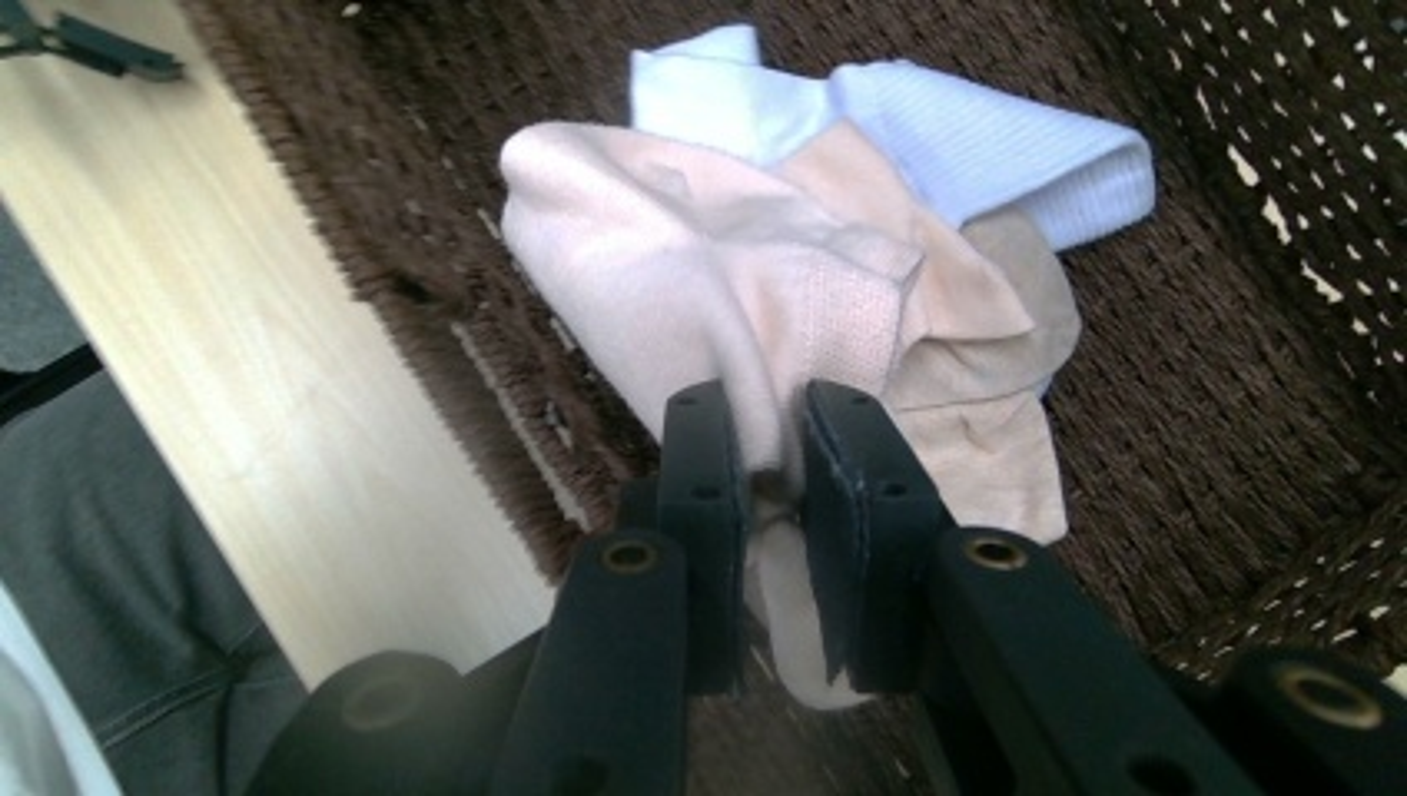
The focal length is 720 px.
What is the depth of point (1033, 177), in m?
0.240
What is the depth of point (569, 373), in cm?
27.0
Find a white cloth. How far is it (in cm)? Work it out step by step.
Position in the image: (990, 150)
Endpoints: (636, 54), (1151, 209)
Size in the image = √((1151 - 636)² + (209 - 54)²) = 538 px
Real size ≈ 19.5 cm
Depth = focal length · real size / size in the image = 720 · 19.5 / 538 = 26.1 cm
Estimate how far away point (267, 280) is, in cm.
30.0
